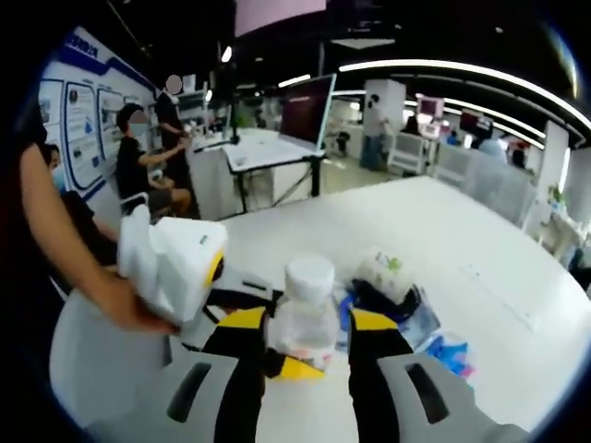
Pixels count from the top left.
**How far into the scene is point (346, 280), counting from the camera, in centimetres? No need to be exact.**
about 34cm

**Find the depth of point (155, 270). I need it in centimetres. No need to be exact.**
about 8cm

**What depth does the camera see point (231, 204) at, in centimetres? No need to be exact.**
about 177cm

**Depth estimate for point (244, 88), please. I need it in centimetres. No need to be exact.**
about 444cm

**How far is point (231, 204) away from point (346, 280), in centimetres? No need to be exact.**
about 165cm

**Depth reading at point (391, 377), in centimetres? No need to be exact.**
about 5cm

**Distance from camera to point (434, 213): does it exceed 40cm? (Y/N)**
Y

**How far is point (391, 377) from point (142, 230), in centimetres? No need to be exact.**
about 14cm

